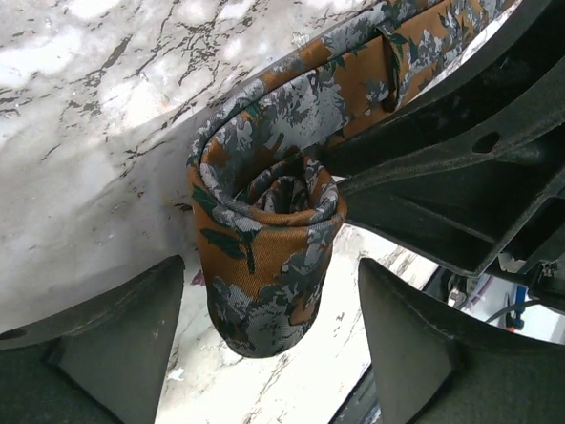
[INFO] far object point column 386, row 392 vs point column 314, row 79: point column 314, row 79
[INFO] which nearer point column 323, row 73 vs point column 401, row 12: point column 323, row 73
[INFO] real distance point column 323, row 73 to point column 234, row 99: 0.048 m
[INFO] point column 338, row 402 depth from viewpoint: 0.304 m
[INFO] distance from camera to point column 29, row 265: 0.114 m
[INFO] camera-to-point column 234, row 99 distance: 0.145 m
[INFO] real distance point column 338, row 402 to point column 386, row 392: 0.223 m
